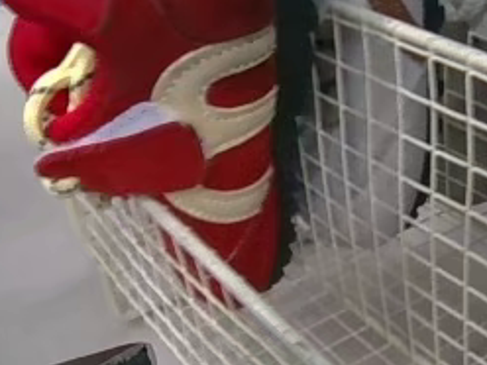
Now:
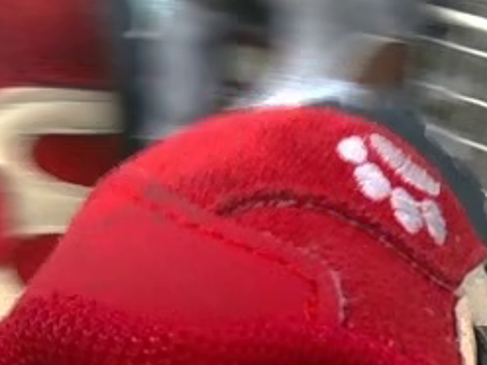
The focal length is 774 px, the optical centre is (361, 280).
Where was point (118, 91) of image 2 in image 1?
out of view
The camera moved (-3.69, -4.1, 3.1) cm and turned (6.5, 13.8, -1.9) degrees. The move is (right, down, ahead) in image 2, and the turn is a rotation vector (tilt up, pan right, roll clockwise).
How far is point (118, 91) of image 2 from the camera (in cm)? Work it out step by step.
In image 1: out of view, so can't triangulate
Depth by eye ≈ 16.4 cm
